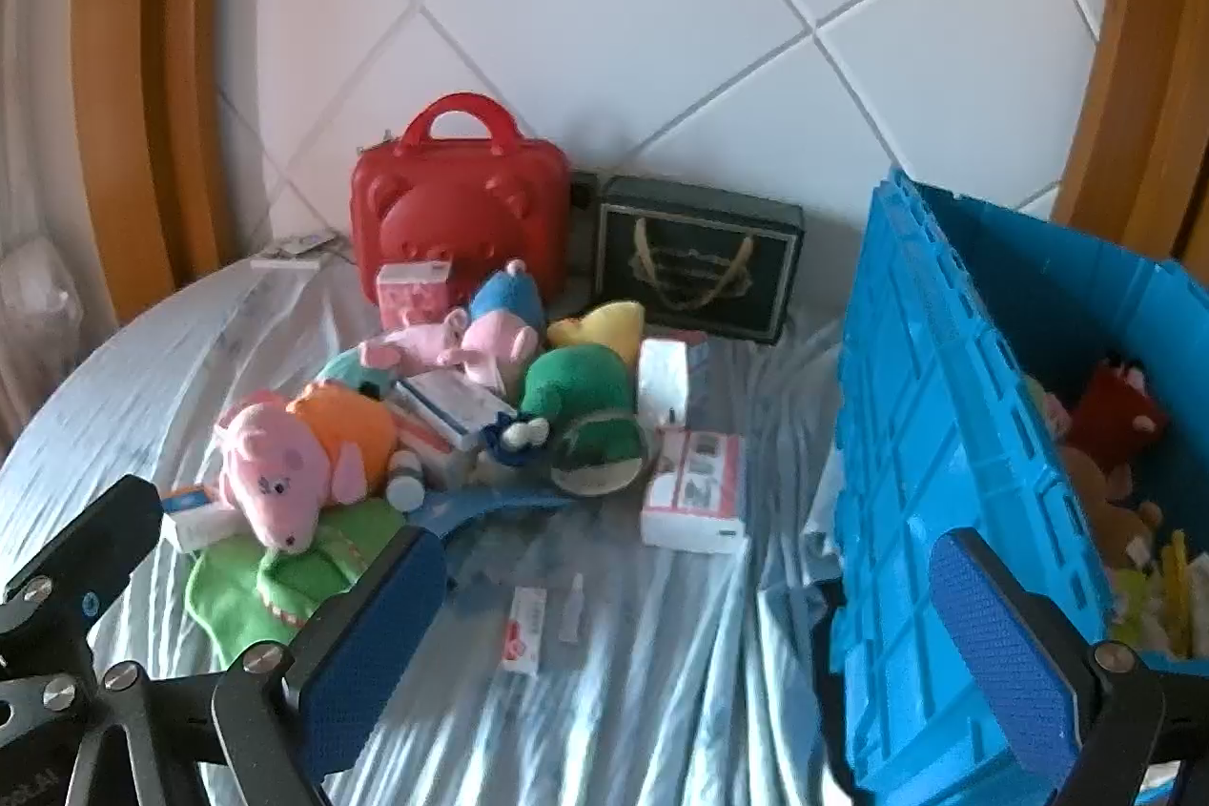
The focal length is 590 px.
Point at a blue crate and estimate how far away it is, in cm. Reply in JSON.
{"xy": [973, 296], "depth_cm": 30.8}
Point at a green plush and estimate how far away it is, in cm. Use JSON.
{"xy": [235, 589], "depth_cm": 31.8}
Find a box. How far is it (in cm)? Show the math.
Pixel: (707, 261)
Endpoints: (596, 240), (793, 275)
Span in pixels = √((793 - 596)² + (275 - 240)²) = 200 px
Physical span ≈ 26.6 cm
Depth = focal length × physical span / span in pixels = 590 × 26.6 / 200 = 78.5 cm
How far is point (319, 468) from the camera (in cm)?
39.7
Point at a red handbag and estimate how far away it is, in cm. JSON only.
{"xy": [480, 205], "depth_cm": 67.9}
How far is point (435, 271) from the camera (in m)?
0.658
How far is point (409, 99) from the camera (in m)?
0.799
